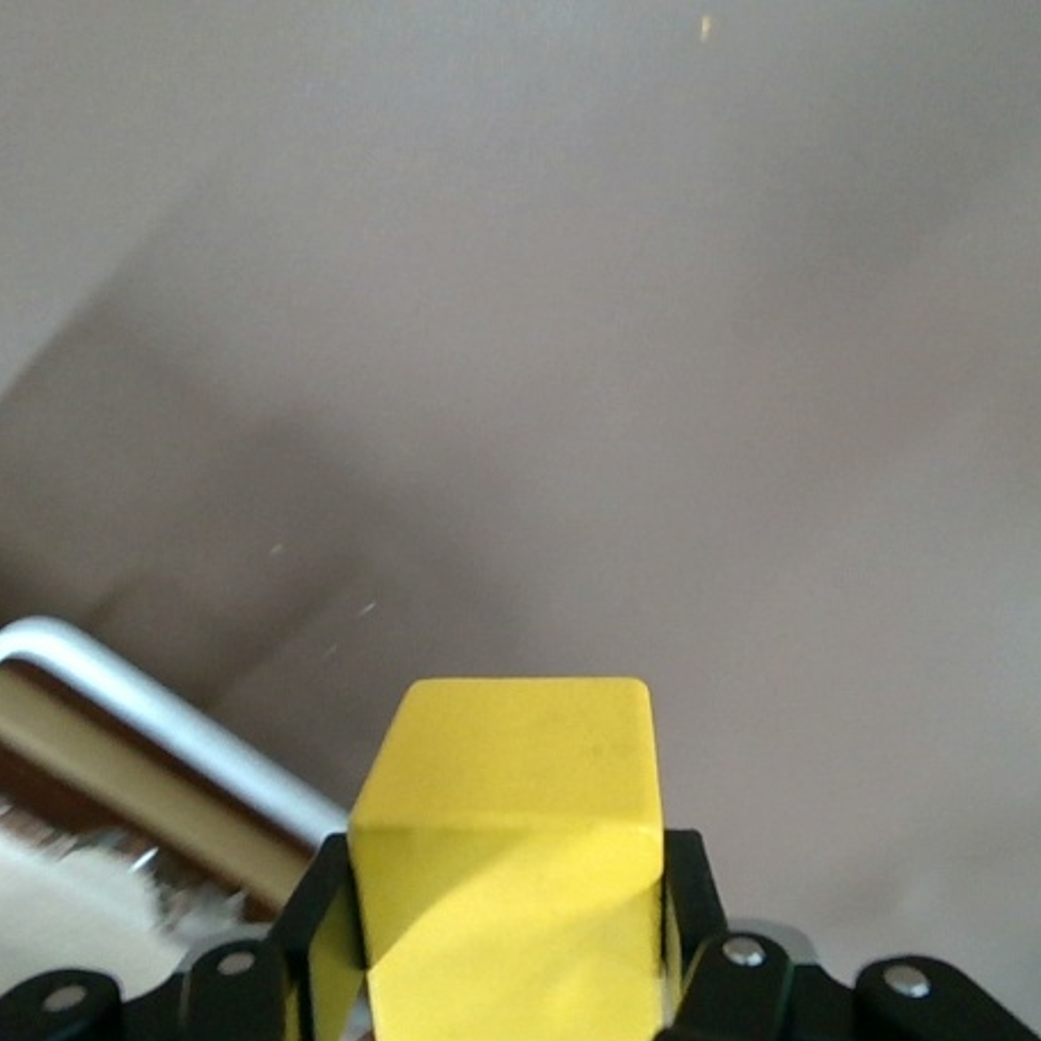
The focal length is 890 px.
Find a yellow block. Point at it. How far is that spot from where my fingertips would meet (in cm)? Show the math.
Where the fingertips would meet: at (512, 875), depth: about 16.4 cm
Yellow block: at (506, 817), depth: about 13.9 cm
Ahead = object depth - fingertip depth = 13.9 - 16.4 = -2.5 cm
Right of the fingertips: about 0.1 cm
Down from the fingertips: about -1.8 cm
Total distance = sqrt(ahead^2 + right^2 + down^2) = sqrt((-2.5)^2 + 0.1^2 + (-1.8)^2) = 3.1 cm
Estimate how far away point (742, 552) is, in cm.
48.5
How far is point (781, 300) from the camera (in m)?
0.44
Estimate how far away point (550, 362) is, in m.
0.43
